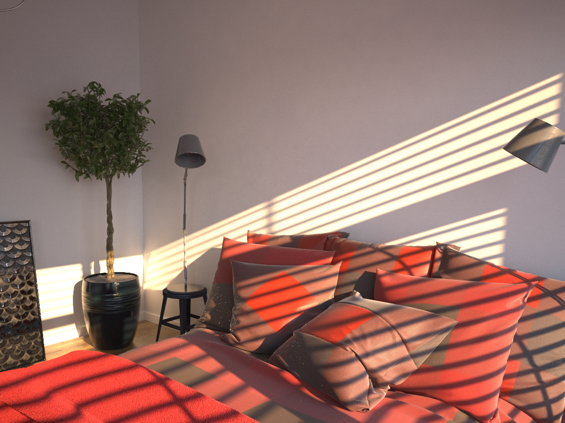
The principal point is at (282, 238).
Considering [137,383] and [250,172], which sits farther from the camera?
[250,172]

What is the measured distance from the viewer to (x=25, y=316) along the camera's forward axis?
3.46 m

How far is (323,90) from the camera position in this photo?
3.11m

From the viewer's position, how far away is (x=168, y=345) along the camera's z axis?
7.73 feet

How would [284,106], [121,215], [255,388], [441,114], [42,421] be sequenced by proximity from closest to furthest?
[42,421]
[255,388]
[441,114]
[284,106]
[121,215]

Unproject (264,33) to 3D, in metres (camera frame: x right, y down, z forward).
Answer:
(-0.12, -1.41, 3.36)

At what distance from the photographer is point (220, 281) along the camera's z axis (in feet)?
9.38

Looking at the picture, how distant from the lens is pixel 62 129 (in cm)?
331

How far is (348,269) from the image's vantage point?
2.66m

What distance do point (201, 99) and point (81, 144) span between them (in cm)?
99

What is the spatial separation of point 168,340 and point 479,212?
1.75 m

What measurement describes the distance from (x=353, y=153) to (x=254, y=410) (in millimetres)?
1779

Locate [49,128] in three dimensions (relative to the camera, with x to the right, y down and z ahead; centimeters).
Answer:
(-163, -77, 342)

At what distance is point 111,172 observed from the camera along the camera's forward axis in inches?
152

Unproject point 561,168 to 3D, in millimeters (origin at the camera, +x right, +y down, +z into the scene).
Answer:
(1326, -330, 2318)

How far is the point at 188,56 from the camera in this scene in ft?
12.6

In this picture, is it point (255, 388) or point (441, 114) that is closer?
point (255, 388)

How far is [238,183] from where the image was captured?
364 cm

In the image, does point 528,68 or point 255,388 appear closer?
point 255,388

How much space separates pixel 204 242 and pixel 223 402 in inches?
89.1

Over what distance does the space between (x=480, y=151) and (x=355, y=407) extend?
59.9 inches

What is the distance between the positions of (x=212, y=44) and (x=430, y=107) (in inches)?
71.7

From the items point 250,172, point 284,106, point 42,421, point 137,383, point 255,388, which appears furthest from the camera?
point 250,172
